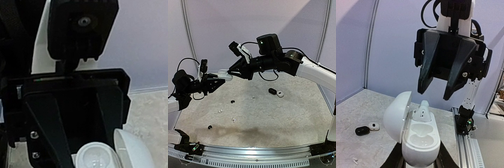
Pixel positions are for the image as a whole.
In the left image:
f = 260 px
- distance camera to the spot at (126, 92): 20.8 cm.
- estimated 3D distance, the spot at (64, 55) to the spot at (137, 12): 46.1 cm.
- nearer item, the spot at (80, 48) vs the spot at (137, 12): The spot at (80, 48).
